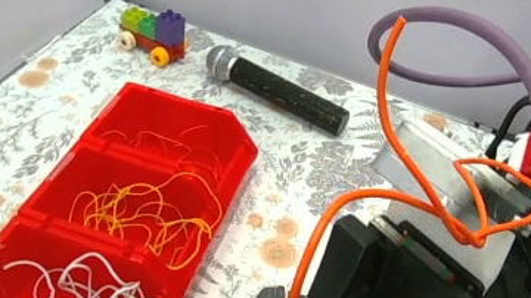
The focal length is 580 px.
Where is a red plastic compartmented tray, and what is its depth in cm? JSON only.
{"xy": [152, 134], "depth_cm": 76.4}
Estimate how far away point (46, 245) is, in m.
0.57
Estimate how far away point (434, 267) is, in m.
0.25
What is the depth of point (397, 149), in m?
0.23
